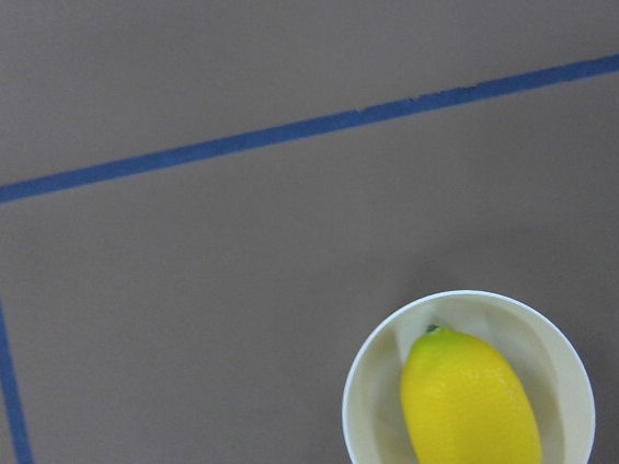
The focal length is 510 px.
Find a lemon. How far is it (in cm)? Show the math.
Location: (466, 406)
Edge pixels: (401, 395), (525, 395)
Size in pixels = 525 - 401 = 124 px
True size: about 5.9 cm
Distance = focal length * true size / size in pixels = 510 * 5.9 / 124 = 24.3 cm
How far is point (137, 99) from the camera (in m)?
0.30
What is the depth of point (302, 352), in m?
0.29
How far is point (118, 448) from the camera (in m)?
0.29
